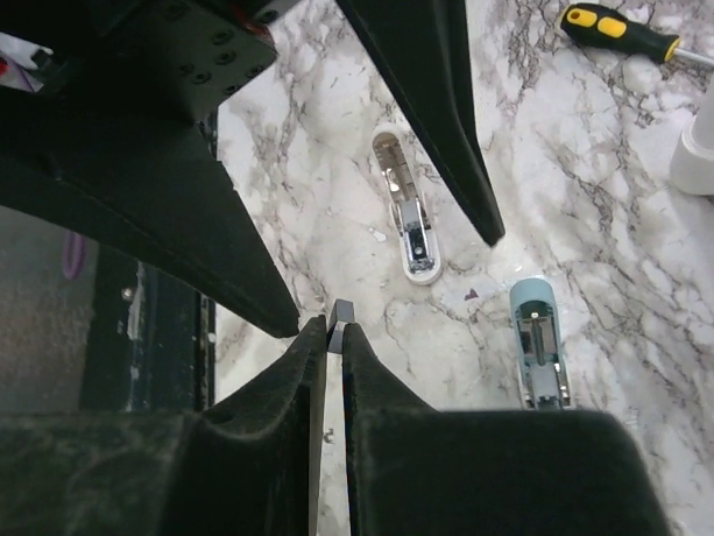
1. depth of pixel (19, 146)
0.093 meters
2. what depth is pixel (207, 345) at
0.383 meters
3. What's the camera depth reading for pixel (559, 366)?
0.252 meters
